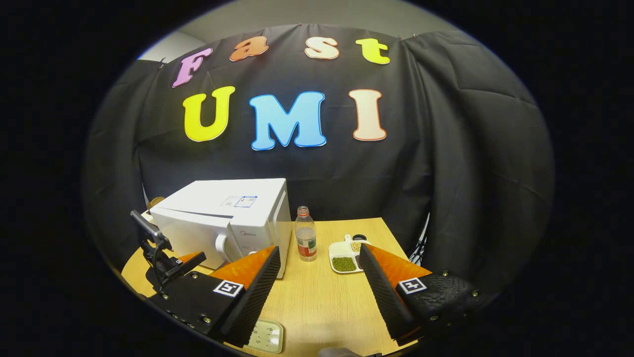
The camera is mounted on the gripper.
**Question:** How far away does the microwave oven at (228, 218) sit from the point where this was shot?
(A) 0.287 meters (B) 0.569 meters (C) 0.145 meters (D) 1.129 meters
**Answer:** (A)

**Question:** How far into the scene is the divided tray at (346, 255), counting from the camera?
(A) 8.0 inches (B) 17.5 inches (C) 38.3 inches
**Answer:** (B)

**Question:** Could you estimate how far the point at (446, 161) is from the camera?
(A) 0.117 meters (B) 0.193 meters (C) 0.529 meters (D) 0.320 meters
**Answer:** (C)

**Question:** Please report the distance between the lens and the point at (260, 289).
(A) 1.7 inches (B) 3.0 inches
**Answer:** (B)

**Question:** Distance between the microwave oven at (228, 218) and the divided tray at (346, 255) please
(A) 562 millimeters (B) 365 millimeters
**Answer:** (B)

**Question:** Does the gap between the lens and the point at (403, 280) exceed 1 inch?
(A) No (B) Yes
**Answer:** (B)

